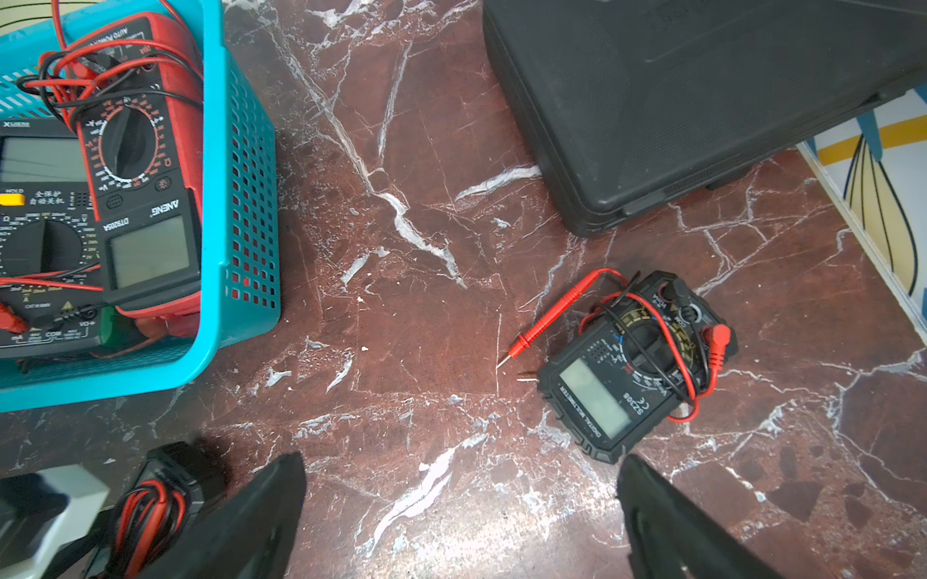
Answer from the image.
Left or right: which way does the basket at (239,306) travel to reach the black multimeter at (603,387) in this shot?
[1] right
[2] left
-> 1
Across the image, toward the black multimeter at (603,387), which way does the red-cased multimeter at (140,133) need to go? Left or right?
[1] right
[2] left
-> 1
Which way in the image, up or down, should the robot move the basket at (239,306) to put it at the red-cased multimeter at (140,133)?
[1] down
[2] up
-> 2
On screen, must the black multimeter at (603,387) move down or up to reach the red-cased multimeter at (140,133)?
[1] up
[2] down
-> 1
